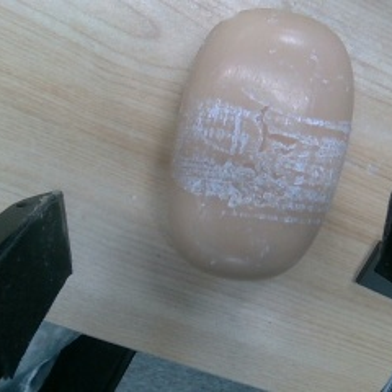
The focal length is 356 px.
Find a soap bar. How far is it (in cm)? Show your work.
Pixel: (263, 143)
Opposite edges: (177, 130), (343, 158)
Size in pixels = √((343 − 177)² + (158 − 130)²) = 168 px
Real size ≈ 5.5 cm
Distance = focal length × real size ÷ size in pixels = 356 × 5.5 ÷ 168 = 11.7 cm
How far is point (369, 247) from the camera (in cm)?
14.9
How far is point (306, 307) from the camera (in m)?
0.15
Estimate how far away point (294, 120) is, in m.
0.11
